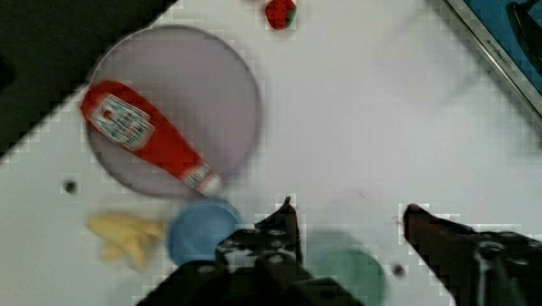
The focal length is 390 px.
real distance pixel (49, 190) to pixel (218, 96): 11.3 inches
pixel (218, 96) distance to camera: 23.3 inches
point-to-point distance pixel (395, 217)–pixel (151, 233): 14.2 inches
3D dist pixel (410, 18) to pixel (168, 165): 16.3 inches
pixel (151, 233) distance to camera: 23.2 inches
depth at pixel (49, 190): 23.6 inches
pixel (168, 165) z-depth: 21.9 inches
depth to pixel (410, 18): 23.2 inches
